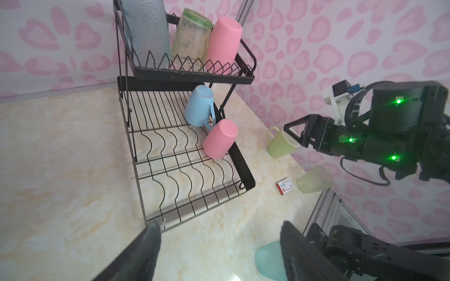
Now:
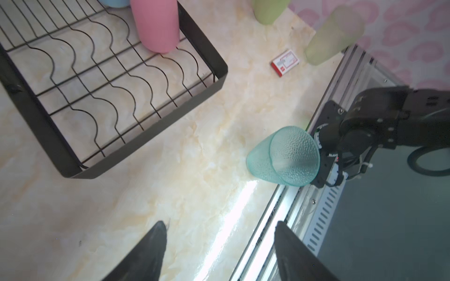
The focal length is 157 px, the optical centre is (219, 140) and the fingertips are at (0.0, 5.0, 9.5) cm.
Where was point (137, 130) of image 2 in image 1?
[189, 207]
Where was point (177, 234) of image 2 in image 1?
out of view
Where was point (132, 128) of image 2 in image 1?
[185, 204]
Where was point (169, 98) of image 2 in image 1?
[213, 190]
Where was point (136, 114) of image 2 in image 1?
[190, 195]
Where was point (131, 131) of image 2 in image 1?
[184, 206]
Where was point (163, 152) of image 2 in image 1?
[197, 229]
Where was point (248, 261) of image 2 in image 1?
out of view
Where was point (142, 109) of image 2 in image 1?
[195, 192]
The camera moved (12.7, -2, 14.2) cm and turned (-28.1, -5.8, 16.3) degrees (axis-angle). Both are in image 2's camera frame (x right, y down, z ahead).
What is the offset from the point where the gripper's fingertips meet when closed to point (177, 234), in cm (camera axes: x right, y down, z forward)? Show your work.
In image 1: out of view, so can't triangulate
Depth ≈ 27.3 cm
Right of the camera ≈ -7.3 cm
Down from the camera ≈ 15.4 cm
From the fingertips = (right, down, depth) - fingertips = (-7.3, 15.4, 27.3) - (0.0, 5.0, 9.5) = (-7.3, 10.4, 17.8) cm
If I closed now, would that point be between the fingertips? no
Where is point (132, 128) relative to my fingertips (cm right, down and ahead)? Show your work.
In image 1: (185, 204)
Lens distortion: small
Without the rotation = (185, 204) rotated by (28.1, 5.8, -16.3) degrees = (210, 128)
Parallax in x = 210 - 132 = 78 px
Pixels from centre = 210 - 219 = -9 px
Depth = (focal length * move right - pixels from centre * move ahead) / parallax = (157 * 12.7 - (-9) * 14.2) / 78 = (1993.9 - (-127.8)) / 78 = 2121.7 / 78 = 27.2 cm
Right of the camera ≈ -15.2 cm
Down from the camera ≈ -1.9 cm
From the fingertips = (right, down, depth) - fingertips = (-15.2, -1.9, 27.2) - (0.0, 5.0, 9.5) = (-15.2, -6.9, 17.7) cm
If I closed now, would that point be between the fingertips? no
